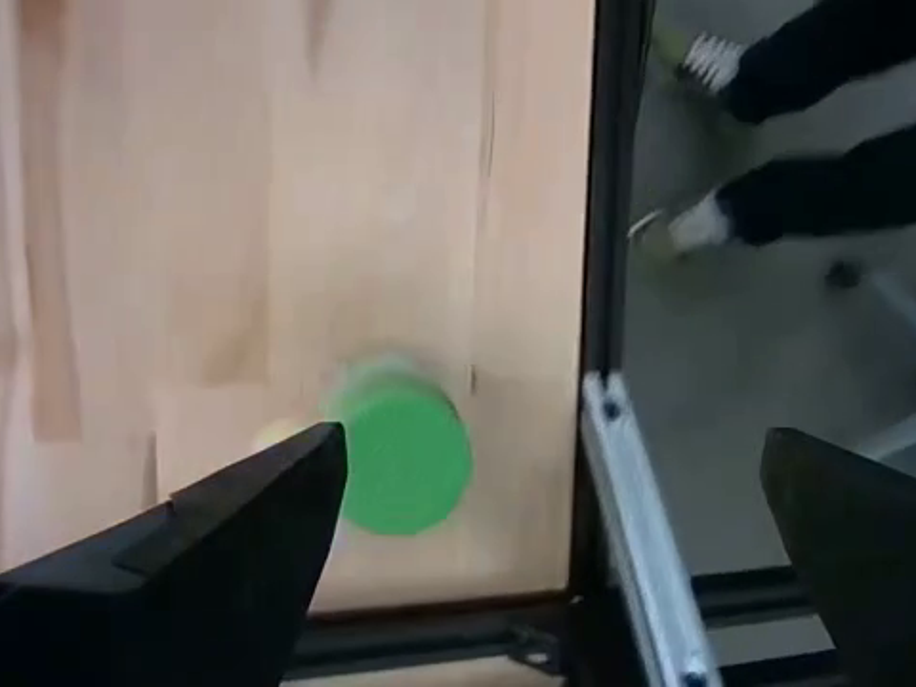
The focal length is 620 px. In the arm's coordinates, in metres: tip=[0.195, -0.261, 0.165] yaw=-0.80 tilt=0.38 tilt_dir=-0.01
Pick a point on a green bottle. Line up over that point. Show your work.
Green bottle: pixel (397, 449)
Going straight down, the gripper lands at: (426, 358)
Offset right in the picture ≈ -0.022 m
Offset up in the picture ≈ -0.019 m
Picture right, in the arm's axes = (cos(yaw), sin(yaw)) = (cos(-0.80), sin(-0.80)) = (0.697, -0.717)
Picture up, in the arm's axes = (-sin(yaw), cos(yaw)) = (0.717, 0.697)
Move = offset right × picture right + offset up × picture up = -0.022 × (0.697, -0.717) + (-0.019) × (0.717, 0.697) = (-0.029, 0.003) m
New position = tip + move = (0.195, -0.261) + (-0.029, 0.003) = (0.166, -0.258) m
Distance to move = √((-0.029)² + 0.003²) = 0.029 m
Lined up before the move (within 0.02 m)? 0.029 ≥ 0.02, so no
